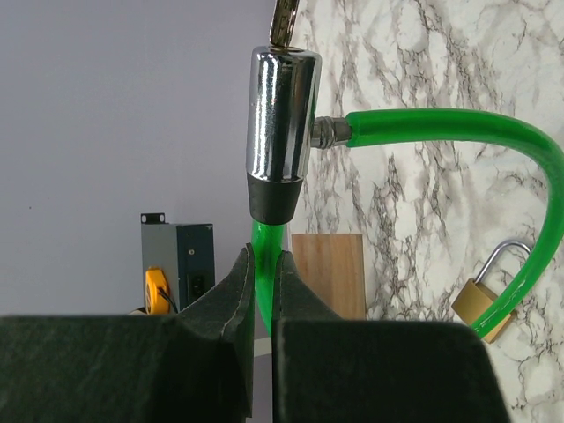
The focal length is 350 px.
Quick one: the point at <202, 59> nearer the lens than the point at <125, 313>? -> No
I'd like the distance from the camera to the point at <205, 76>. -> Roughly 73.4 cm
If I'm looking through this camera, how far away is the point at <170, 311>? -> Roughly 41.3 cm
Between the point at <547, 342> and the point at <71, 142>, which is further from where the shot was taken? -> The point at <71, 142>
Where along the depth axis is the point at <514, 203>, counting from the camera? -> Roughly 35.9 cm
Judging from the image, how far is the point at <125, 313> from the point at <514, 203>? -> Roughly 63.2 cm
